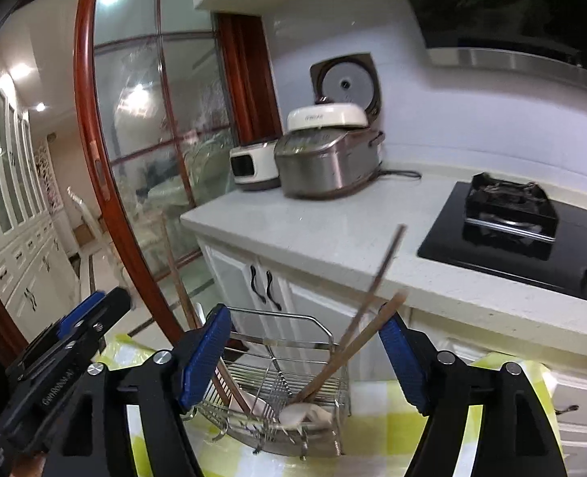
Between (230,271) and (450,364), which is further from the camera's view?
(230,271)

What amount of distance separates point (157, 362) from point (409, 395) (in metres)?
0.092

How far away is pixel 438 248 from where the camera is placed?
351 mm

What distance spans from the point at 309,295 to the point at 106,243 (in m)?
1.796

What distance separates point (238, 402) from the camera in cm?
20.9

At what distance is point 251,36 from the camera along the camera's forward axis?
34.97 inches

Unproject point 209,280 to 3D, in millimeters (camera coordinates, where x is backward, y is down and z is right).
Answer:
(-1154, 201, -411)

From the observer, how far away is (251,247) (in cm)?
55.2

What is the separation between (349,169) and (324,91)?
0.401 meters

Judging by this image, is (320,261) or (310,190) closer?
(320,261)

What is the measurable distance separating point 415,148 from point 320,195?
0.404m

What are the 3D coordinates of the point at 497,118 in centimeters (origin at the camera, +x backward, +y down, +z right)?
(-48.9, -36.7, 60.1)

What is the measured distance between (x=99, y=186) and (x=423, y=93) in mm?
1137

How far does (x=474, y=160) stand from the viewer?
611 millimetres

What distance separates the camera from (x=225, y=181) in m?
1.120

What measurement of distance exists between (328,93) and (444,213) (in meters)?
0.608

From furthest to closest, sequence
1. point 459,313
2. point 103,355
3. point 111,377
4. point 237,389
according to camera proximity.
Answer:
point 103,355, point 459,313, point 237,389, point 111,377

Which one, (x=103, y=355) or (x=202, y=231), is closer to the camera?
(x=103, y=355)

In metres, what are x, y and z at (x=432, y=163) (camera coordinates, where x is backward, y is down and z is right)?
(-0.717, -0.257, 0.464)

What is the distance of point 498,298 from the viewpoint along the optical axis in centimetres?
23.2

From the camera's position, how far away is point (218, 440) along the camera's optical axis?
23.2 cm

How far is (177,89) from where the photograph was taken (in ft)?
2.697

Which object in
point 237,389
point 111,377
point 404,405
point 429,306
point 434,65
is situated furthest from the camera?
point 434,65
